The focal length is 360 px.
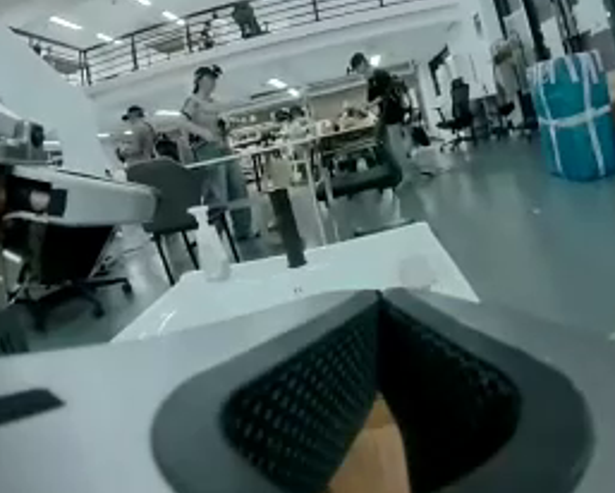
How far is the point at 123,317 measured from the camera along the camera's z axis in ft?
7.208

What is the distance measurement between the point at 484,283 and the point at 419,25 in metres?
5.809

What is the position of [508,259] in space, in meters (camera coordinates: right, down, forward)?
(0.920, 0.109, 1.571)

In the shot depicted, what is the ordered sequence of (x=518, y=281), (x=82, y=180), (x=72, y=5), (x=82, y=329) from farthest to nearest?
(x=72, y=5) > (x=82, y=329) > (x=518, y=281) > (x=82, y=180)

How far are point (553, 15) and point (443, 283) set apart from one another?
4506 mm

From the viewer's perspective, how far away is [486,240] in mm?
1844

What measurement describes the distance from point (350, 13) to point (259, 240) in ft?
15.852

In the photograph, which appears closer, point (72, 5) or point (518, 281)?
point (518, 281)

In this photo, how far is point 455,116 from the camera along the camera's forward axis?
18.042ft

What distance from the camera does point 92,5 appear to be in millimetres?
6617

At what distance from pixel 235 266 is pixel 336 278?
28.3 centimetres

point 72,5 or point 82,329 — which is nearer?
point 82,329

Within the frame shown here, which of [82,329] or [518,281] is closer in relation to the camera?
[518,281]

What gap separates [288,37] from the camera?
577.7 centimetres

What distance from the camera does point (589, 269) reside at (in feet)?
3.960

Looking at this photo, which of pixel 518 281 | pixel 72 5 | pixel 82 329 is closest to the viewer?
pixel 518 281

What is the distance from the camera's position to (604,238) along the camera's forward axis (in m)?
1.350

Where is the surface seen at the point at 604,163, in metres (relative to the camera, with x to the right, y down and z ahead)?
(2.028, -0.425, 1.947)

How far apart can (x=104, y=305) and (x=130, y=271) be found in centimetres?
66.1

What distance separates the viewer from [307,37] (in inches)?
226.96

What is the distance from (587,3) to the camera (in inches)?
95.62

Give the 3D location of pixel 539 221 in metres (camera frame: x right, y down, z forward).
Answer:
(1.286, -0.067, 1.802)

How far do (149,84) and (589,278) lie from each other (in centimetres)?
757.4
